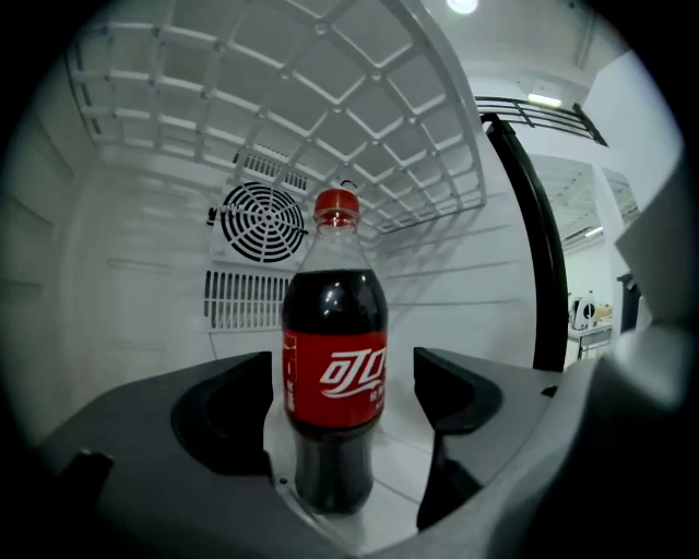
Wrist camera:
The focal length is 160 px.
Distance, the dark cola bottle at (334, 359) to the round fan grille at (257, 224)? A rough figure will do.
0.13 m.
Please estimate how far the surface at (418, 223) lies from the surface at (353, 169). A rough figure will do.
0.13 m.
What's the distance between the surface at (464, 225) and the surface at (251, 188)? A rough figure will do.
0.23 m.
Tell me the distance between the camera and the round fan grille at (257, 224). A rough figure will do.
0.13 m.
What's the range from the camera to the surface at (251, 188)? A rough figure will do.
0.13 m.
